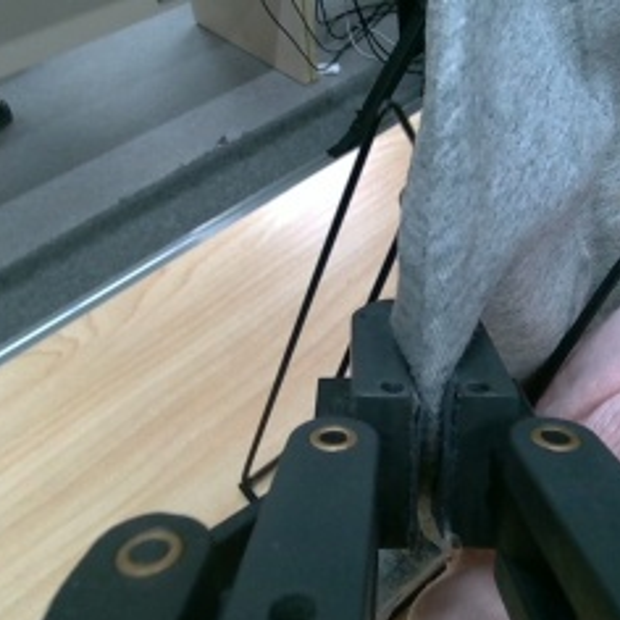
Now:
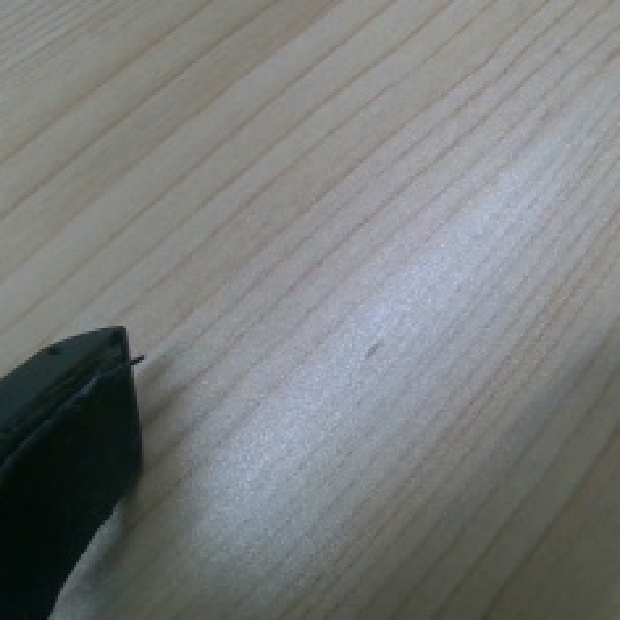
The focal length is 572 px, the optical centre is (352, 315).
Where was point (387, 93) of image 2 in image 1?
out of view
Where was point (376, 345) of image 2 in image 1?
out of view
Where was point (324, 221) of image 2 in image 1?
out of view
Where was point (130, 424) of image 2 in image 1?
on the gripper
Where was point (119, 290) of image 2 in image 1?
out of view
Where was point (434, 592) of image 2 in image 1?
out of view
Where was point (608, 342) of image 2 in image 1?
out of view
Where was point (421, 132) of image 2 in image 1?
out of view
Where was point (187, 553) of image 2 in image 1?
out of view
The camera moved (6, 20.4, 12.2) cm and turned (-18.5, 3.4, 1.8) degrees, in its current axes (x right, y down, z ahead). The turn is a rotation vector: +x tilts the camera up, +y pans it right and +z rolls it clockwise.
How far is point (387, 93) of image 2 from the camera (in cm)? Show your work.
Match in image 1: out of view, so can't triangulate
Depth by eye ≈ 12.2 cm
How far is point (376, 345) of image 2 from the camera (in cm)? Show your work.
Match in image 1: out of view, so can't triangulate
Depth by eye ≈ 10.4 cm
